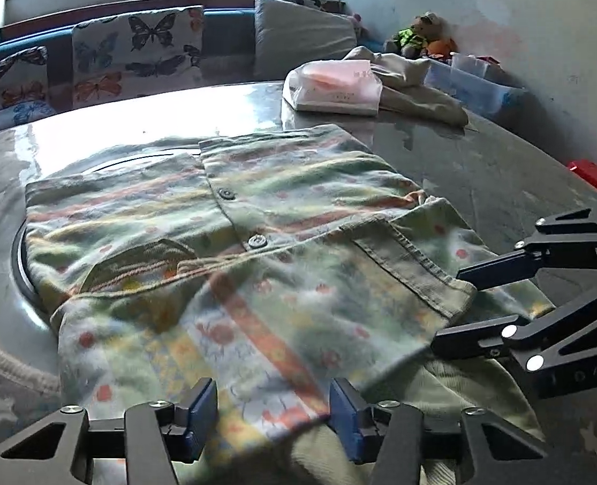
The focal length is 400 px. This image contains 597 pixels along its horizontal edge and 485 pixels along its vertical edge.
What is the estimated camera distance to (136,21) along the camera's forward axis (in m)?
1.48

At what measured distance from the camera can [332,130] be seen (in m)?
0.44

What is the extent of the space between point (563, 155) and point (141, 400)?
1831 mm

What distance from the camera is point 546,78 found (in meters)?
1.40

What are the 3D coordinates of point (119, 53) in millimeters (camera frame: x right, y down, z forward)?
(-758, -857, 1487)

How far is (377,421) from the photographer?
10.0 cm

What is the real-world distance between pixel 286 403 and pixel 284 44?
6.498 feet

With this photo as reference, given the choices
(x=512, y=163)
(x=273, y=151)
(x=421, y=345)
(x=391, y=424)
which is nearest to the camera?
(x=391, y=424)

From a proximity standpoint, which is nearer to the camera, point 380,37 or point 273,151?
point 273,151

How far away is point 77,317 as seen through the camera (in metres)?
0.18

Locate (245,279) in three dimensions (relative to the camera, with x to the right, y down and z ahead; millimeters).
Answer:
(-29, 21, 220)

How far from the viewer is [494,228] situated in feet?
1.10

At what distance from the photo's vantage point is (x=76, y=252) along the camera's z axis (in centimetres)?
24.8

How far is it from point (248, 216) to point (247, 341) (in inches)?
5.12

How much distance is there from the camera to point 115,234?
26.3 centimetres

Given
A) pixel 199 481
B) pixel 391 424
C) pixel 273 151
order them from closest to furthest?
pixel 391 424 < pixel 199 481 < pixel 273 151

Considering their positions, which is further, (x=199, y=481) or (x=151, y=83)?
(x=151, y=83)

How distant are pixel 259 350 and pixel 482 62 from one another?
1.72m

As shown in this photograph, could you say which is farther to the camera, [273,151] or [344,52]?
[344,52]

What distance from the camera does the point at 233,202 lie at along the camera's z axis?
31.3cm

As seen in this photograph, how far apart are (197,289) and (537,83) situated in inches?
72.20

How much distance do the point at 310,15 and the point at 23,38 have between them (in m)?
1.43

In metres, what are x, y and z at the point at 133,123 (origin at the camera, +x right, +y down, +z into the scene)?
(-0.202, -0.153, 0.454)
